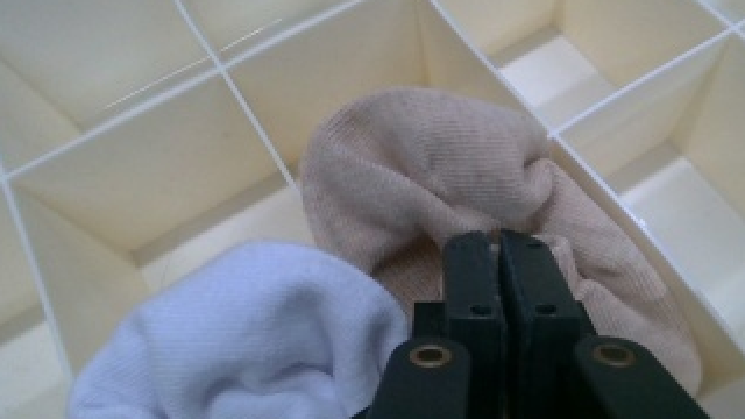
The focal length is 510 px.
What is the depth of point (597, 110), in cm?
11.9
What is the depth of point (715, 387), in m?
0.103
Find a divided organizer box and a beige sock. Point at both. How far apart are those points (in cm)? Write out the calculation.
Divided organizer box: pixel (722, 87), depth ≈ 13.8 cm
Beige sock: pixel (427, 166), depth ≈ 10.0 cm
Difference in the image plane ≈ 8.5 cm
Depth difference = 13.8 - 10.0 = 3.8 cm
Total distance = sqrt(difference in the image plane^2 + depth difference^2) = sqrt(8.5^2 + 3.8^2) = 9.3 cm
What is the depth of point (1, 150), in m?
0.124
